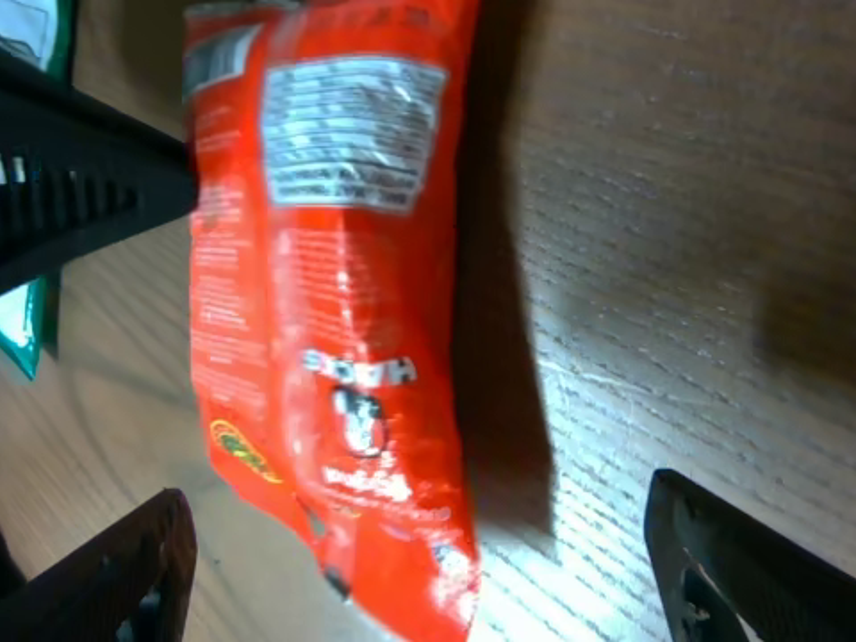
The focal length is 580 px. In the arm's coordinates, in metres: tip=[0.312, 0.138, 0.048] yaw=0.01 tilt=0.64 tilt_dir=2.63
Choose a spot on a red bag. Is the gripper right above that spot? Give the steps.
Red bag: at (325, 82)
Where the gripper would land: (536, 433)
Error right in the image ≈ -0.033 m
Error up in the image ≈ 0.079 m
Image right, in the arm's axes = (cos(yaw), sin(yaw)) = (cos(0.01), sin(0.01)) = (1.000, 0.010)
Image up, in the arm's axes = (-sin(yaw), cos(yaw)) = (-0.010, 1.000)
Move = error right * image right + error up * image up = -0.033 * (1.000, 0.010) + 0.079 * (-0.010, 1.000) = (-0.034, 0.079) m
Goal = tip + move = (0.312, 0.138) + (-0.034, 0.079) = (0.278, 0.217) m
Length of the move = sqrt((-0.034)^2 + 0.079^2) = 0.086 m
Lined up (within 0.02 m)? 0.086 >= 0.02, so no
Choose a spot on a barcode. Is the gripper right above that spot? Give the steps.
Barcode: at (218, 56)
Where the gripper would land: (536, 433)
Error right in the image ≈ -0.072 m
Error up in the image ≈ 0.093 m
Image right, in the arm's axes = (cos(yaw), sin(yaw)) = (cos(0.01), sin(0.01)) = (1.000, 0.010)
Image up, in the arm's axes = (-sin(yaw), cos(yaw)) = (-0.010, 1.000)
Move = error right * image right + error up * image up = -0.072 * (1.000, 0.010) + 0.093 * (-0.010, 1.000) = (-0.073, 0.092) m
Goal = tip + move = (0.312, 0.138) + (-0.073, 0.092) = (0.239, 0.230) m
Length of the move = sqrt((-0.073)^2 + 0.092^2) = 0.117 m
Lined up (within 0.02 m)? 0.117 >= 0.02, so no
